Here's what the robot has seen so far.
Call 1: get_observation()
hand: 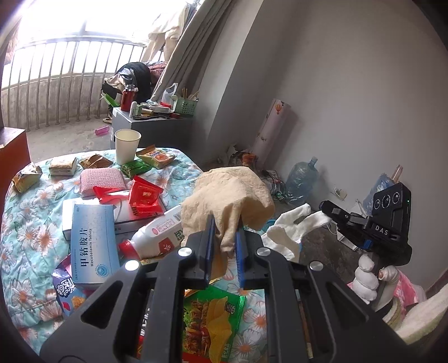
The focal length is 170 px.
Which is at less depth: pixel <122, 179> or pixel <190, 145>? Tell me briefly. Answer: Looks like pixel <122, 179>.
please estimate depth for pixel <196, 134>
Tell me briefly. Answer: Somewhere near 1.49 meters.
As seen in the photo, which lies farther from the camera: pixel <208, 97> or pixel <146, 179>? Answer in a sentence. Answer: I think pixel <208, 97>.
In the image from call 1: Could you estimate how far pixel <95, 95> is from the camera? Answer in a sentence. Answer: The camera is 1.50 meters from pixel <95, 95>.
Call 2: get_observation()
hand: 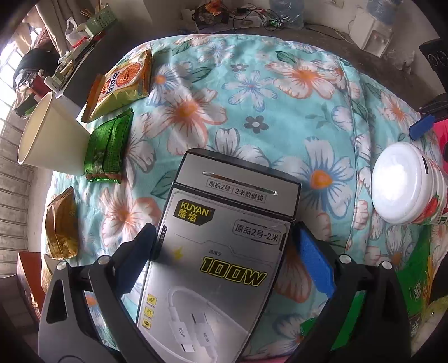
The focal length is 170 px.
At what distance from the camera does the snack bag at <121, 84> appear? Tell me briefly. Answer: 0.15 meters or so.
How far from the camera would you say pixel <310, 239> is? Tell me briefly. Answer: 0.09 meters or so.
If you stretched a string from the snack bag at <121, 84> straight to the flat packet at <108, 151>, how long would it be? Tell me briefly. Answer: Best guess: 0.08 meters.
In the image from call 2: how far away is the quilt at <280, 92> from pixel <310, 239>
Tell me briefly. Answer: Close to 0.12 meters.
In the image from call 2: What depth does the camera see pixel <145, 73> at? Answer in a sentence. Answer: It's roughly 0.15 meters from the lens.
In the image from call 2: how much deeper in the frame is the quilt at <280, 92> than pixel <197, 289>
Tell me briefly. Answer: Around 0.05 meters deeper.
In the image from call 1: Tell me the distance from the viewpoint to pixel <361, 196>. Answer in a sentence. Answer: It's about 1.31 meters away.
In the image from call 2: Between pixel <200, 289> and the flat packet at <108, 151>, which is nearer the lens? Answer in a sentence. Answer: Pixel <200, 289> is closer.
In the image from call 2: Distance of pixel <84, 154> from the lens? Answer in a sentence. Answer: I'd say 0.13 meters.
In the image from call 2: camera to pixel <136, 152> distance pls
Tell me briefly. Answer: Maybe 0.13 meters.
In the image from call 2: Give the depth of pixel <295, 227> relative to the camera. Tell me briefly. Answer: 0.10 meters.
